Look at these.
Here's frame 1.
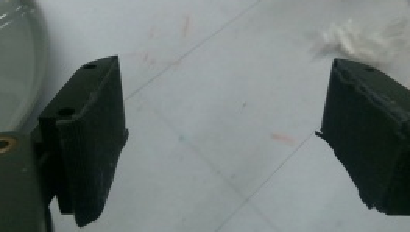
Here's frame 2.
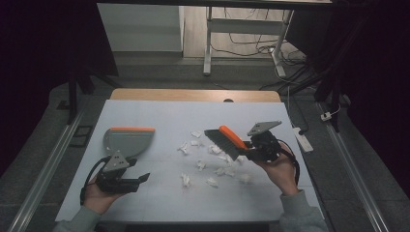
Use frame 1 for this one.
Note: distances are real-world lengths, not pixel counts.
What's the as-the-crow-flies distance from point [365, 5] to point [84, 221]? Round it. about 24 cm
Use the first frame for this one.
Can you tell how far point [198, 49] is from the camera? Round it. about 23 cm
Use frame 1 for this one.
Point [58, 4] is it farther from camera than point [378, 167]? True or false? true
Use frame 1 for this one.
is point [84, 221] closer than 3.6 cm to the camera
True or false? false
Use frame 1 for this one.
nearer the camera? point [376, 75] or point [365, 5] point [376, 75]
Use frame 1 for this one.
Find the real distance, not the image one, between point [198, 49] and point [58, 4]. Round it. about 11 cm
